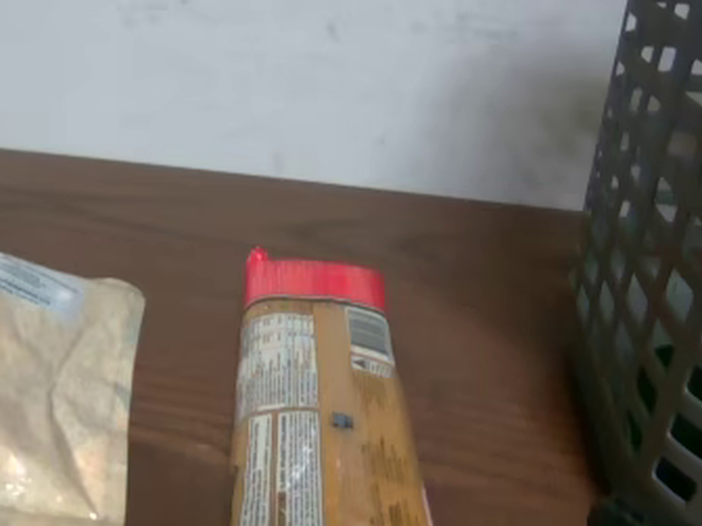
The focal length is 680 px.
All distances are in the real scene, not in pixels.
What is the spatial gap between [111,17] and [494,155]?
0.349 meters

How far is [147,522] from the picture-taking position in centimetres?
28.2

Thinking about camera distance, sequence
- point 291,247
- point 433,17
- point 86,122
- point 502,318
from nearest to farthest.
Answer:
point 502,318 → point 291,247 → point 433,17 → point 86,122

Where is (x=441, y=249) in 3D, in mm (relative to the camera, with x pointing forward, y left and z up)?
(541, -68, 10)

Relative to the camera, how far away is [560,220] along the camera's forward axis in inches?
24.25

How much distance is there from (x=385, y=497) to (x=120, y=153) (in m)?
0.453

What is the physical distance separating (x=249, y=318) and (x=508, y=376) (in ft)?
0.512

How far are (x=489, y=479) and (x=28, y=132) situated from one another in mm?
511

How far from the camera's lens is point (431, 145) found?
610 millimetres

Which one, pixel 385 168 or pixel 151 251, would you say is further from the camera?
pixel 385 168

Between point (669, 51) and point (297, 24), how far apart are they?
0.315 meters

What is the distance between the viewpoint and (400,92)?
0.589 meters

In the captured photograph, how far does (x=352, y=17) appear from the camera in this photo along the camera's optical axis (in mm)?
561

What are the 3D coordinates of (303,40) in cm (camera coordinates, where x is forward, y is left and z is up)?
(56.9, 4.0, 18.4)

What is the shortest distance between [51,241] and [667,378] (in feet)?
1.315

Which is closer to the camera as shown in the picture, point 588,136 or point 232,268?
point 232,268

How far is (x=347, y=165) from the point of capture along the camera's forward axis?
2.033ft

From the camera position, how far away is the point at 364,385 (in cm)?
33.9

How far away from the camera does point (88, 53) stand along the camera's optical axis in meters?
0.573

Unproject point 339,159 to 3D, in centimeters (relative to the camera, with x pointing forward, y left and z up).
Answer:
(61.7, 1.2, 9.2)

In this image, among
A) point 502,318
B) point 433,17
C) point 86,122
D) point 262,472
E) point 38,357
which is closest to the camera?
point 262,472

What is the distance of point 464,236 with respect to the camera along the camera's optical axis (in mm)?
565

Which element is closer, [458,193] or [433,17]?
[433,17]
